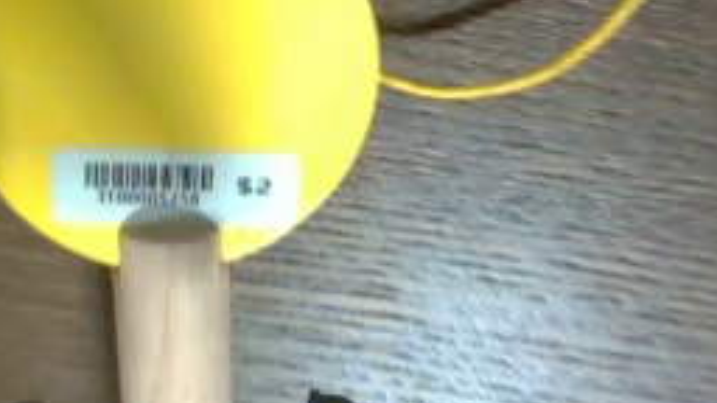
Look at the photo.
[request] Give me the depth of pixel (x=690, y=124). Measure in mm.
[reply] 134 mm
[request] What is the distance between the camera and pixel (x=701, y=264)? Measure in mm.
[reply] 145 mm
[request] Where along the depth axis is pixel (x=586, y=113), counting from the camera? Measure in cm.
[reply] 13.0 cm
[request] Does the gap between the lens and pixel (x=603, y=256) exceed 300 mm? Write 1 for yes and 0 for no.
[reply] 0
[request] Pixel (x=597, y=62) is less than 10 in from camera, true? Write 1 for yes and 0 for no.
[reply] 1
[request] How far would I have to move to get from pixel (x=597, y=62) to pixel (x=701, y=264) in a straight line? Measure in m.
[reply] 0.036 m
